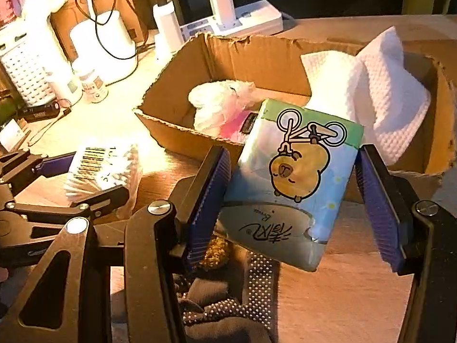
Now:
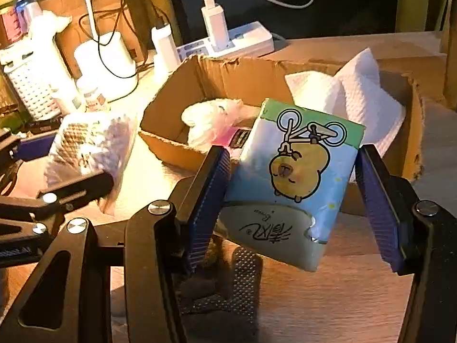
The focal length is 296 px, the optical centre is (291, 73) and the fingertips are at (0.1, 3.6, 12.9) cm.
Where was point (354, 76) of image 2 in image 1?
[379, 56]
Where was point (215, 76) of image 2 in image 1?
[223, 55]
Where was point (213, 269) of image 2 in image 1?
[222, 271]
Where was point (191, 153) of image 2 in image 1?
[198, 139]
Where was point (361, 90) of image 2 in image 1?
[387, 72]
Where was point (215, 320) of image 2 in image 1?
[229, 326]
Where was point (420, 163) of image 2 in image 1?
[455, 149]
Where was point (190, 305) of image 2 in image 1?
[202, 312]
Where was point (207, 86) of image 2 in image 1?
[214, 67]
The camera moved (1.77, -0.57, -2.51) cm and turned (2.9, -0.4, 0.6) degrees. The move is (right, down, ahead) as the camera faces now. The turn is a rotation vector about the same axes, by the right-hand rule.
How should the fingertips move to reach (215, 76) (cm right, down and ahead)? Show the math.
Same point in image 1: (223, 55)
Lens distortion: small
With the camera's turn undone = (223, 55) rotated by (-2.9, 0.4, -0.6) degrees = (225, 71)
Shift in x = 225 - 215 = 10 px
Pixels from centre = 225 - 291 = -66 px
Depth = (focal length * move right - pixels from centre * move ahead) / shift = (296 * 1.77 - (-66) * (-2.51)) / 10 = (523.92 - 165.66) / 10 = 358.26 / 10 = 35.8 cm
Right of the camera: about -9.4 cm
Down from the camera: about 0.3 cm
Offset = (right, down, depth) - fingertips = (-9.4, 0.3, 35.8) - (0.1, 3.6, 12.9) = (-9.5, -3.3, 22.9) cm
Would closing now pinch that exact spot? no
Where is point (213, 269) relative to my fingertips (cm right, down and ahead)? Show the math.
Same point in image 1: (222, 271)
Lens distortion: too large to triangulate
Estimated depth: about 19.5 cm
Right of the camera: about -6.4 cm
Down from the camera: about 15.9 cm
Offset = (right, down, depth) - fingertips = (-6.4, 15.9, 19.5) - (0.1, 3.6, 12.9) = (-6.5, 12.3, 6.6) cm
Would closing now pinch that exact spot? no
